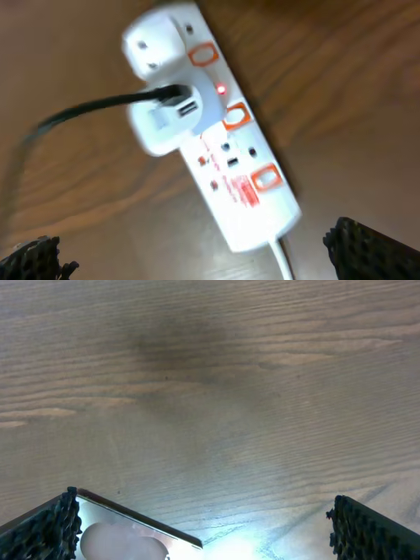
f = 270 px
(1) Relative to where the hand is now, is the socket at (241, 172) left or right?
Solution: right
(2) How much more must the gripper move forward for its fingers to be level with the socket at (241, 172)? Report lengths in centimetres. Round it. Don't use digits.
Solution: twelve centimetres
